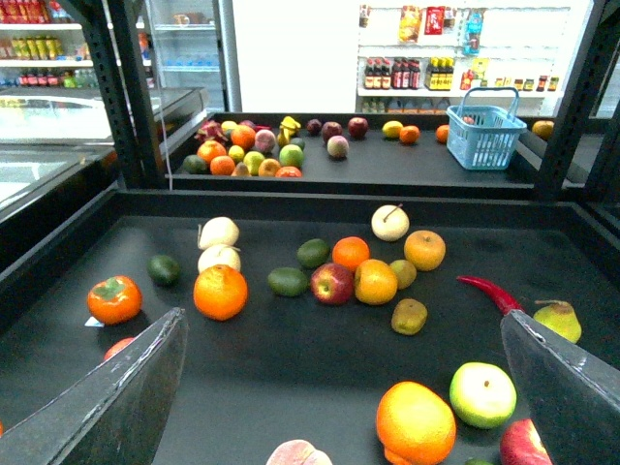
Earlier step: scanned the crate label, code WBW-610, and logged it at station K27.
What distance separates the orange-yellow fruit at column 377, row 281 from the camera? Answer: 71.3 centimetres
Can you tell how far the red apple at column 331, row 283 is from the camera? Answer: 71.0 centimetres
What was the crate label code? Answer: WBW-610
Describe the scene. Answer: Various fruits and vegetables are scattered across dark surfaces in what looks like a shop, with two dark gripper fingers reaching in from the lower corners. A plastic basket sits towards the back right. Behind it are shelves of bottles and other packaged goods.
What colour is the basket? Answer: Light blue
